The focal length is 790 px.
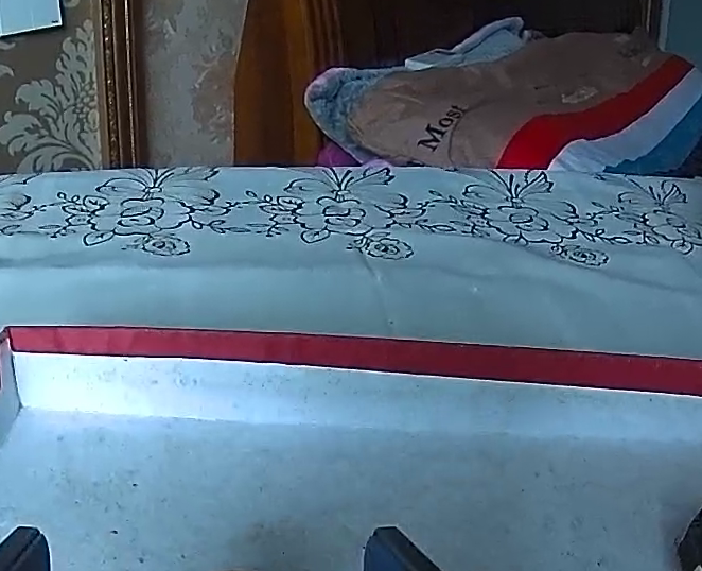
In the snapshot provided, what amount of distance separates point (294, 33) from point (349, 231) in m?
0.726

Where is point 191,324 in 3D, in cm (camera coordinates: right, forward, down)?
(-7.0, 34.7, 1.7)

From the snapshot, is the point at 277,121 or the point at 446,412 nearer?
the point at 446,412

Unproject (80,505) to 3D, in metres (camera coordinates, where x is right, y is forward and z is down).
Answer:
(-0.085, 0.236, 0.070)

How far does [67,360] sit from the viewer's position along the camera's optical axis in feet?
0.884

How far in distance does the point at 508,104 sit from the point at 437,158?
19.3 cm

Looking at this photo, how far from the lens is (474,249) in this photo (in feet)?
1.467

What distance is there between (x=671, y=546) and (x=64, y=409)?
222 mm

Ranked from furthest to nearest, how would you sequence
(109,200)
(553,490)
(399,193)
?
(399,193) > (109,200) > (553,490)

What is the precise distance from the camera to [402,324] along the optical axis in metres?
0.365

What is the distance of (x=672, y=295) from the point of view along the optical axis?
0.422 meters

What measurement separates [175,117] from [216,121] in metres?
0.085

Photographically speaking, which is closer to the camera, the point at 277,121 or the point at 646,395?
the point at 646,395

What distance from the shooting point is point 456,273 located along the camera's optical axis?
1.365 feet

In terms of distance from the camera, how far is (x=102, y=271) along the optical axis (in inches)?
15.09

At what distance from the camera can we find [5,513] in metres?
0.228

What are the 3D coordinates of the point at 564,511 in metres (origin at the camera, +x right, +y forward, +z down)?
(0.074, 0.255, 0.074)

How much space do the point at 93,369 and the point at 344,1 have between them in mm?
987

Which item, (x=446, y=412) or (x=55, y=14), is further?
(x=55, y=14)

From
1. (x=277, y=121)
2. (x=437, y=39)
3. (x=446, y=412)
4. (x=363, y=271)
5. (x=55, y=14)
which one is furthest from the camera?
(x=437, y=39)

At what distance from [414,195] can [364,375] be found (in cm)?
26.0

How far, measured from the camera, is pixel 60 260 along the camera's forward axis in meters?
0.391

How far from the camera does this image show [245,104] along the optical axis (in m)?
1.177
